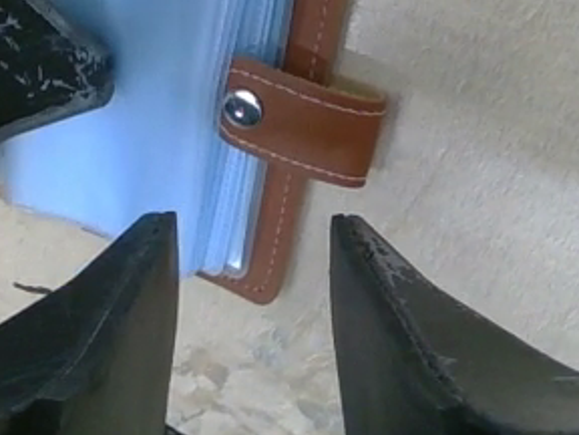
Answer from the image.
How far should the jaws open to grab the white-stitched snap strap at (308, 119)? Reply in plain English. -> Close to 0.8 inches.
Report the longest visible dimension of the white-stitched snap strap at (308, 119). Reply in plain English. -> I make the white-stitched snap strap at (308, 119) about 1.4 inches.
